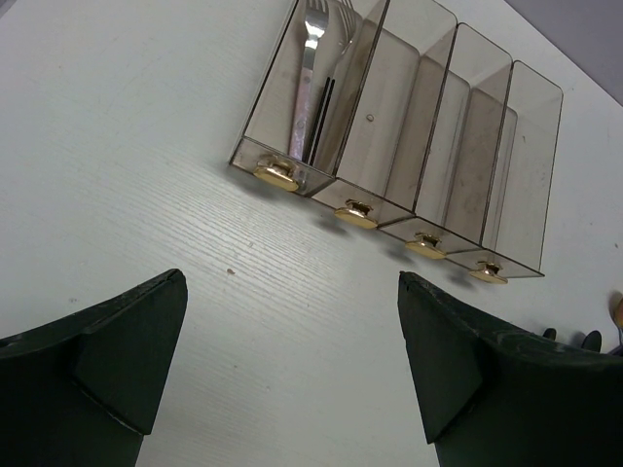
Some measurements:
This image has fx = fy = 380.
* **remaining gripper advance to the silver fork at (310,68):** 28.0cm
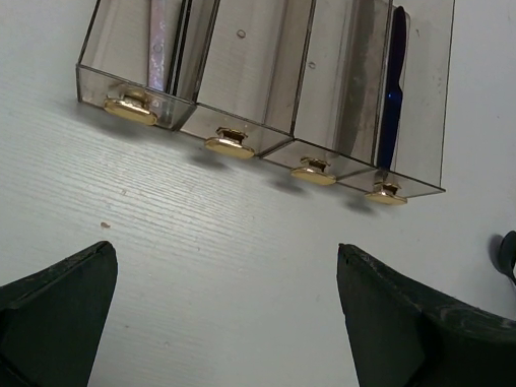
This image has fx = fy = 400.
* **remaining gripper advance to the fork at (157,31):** 23.8cm
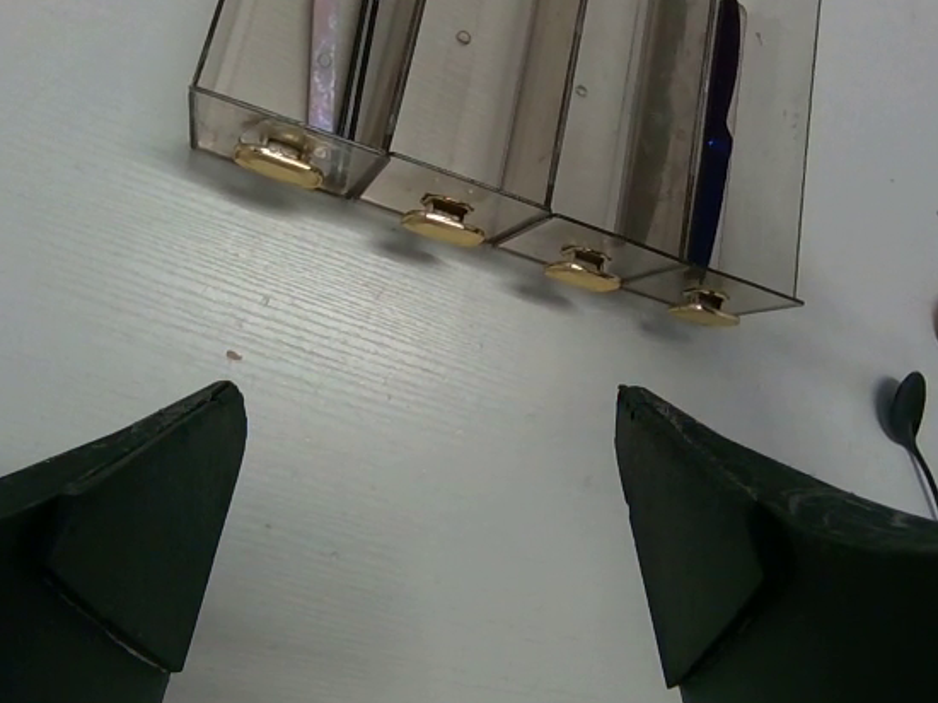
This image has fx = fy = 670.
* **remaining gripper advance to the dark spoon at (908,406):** 16.3cm
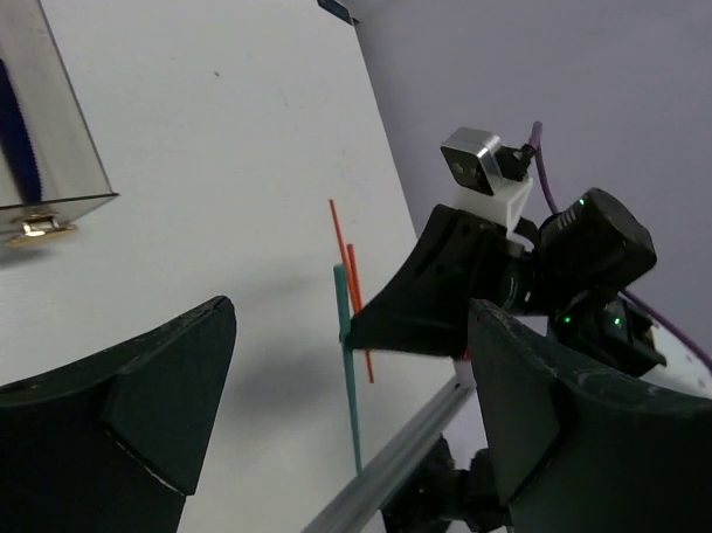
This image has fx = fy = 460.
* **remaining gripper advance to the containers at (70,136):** 17.9cm
